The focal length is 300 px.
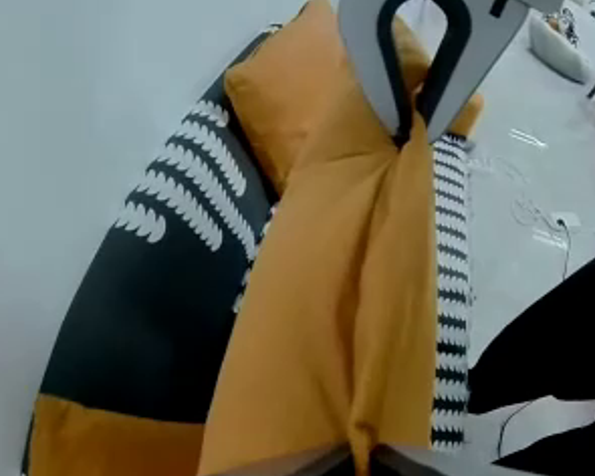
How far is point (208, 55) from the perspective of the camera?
0.598 metres

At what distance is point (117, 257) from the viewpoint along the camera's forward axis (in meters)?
0.429

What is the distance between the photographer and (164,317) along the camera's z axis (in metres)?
0.464

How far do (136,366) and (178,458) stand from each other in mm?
145

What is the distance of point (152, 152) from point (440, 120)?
0.497m

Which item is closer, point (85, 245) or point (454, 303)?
point (85, 245)

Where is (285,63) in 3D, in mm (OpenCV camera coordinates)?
(-32, -334, 574)

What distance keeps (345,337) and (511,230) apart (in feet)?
4.688

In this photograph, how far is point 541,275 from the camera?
3.473 feet

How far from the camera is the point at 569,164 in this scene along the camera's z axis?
5.006ft

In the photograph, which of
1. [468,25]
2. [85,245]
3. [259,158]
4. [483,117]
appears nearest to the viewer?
[468,25]

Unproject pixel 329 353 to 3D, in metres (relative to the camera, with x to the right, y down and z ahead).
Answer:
(0.012, 0.048, 0.120)

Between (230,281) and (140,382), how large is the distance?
27.7 centimetres

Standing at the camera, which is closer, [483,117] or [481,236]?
[481,236]

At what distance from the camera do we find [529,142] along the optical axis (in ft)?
5.278

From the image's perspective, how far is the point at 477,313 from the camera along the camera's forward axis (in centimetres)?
98.0

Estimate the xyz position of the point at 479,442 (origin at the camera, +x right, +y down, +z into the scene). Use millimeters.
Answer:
(577, 661, 730)

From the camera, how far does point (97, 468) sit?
0.764 feet

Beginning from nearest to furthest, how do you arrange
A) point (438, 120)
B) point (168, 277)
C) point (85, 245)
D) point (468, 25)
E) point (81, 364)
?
1. point (468, 25)
2. point (438, 120)
3. point (81, 364)
4. point (85, 245)
5. point (168, 277)

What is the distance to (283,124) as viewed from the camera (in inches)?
24.17

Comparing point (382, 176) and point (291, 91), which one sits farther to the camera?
point (291, 91)

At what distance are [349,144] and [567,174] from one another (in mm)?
2087

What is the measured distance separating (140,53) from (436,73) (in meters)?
0.457
